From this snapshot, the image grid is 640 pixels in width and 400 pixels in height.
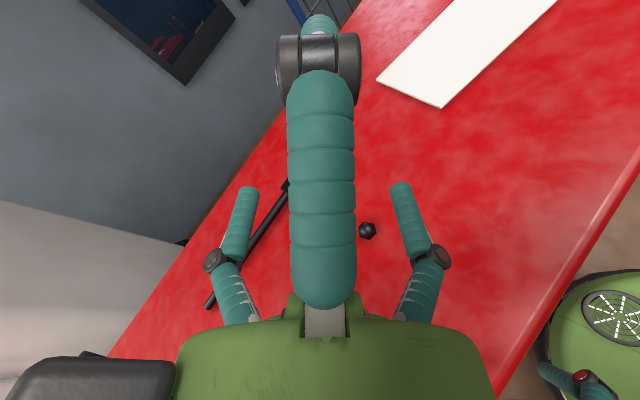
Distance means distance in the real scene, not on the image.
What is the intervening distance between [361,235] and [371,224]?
0.089ft

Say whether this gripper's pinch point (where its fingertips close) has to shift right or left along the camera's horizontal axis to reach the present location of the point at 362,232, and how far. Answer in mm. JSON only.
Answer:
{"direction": "right", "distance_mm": 75}

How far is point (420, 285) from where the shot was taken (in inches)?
4.00

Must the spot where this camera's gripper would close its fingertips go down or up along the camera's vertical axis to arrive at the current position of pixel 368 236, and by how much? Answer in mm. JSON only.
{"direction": "down", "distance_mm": 91}

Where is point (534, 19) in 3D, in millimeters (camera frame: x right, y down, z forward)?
(393, -331, 418)

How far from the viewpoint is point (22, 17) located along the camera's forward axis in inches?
52.01

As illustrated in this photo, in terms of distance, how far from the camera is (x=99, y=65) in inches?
62.28

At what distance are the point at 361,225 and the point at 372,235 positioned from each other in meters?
0.027

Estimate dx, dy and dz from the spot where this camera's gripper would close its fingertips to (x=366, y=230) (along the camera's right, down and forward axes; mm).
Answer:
(82, 80, 278)

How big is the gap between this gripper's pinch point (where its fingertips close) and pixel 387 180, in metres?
0.347

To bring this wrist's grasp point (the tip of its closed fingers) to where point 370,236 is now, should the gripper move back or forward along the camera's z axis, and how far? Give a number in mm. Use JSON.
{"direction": "forward", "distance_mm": 283}

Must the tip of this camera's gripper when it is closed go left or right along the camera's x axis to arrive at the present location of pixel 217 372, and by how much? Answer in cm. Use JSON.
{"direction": "left", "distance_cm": 2.0}

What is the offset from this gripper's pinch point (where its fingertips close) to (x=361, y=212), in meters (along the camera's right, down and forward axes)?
(0.081, 0.050, 0.323)

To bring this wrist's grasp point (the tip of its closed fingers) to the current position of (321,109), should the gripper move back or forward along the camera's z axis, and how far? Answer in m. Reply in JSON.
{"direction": "back", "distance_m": 0.090}

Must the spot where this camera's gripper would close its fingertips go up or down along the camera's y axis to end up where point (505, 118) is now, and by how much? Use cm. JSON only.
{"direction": "up", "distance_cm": 11.1}

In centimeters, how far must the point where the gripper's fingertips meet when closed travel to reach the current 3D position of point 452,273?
30.7

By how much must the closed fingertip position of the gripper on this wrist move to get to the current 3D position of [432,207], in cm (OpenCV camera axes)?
(18.8, 3.8, 25.4)

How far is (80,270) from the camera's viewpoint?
1.136 m

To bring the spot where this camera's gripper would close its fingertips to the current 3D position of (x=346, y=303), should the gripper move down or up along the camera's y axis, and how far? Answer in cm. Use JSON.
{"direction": "down", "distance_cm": 4.7}

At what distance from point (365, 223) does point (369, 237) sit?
0.086 ft
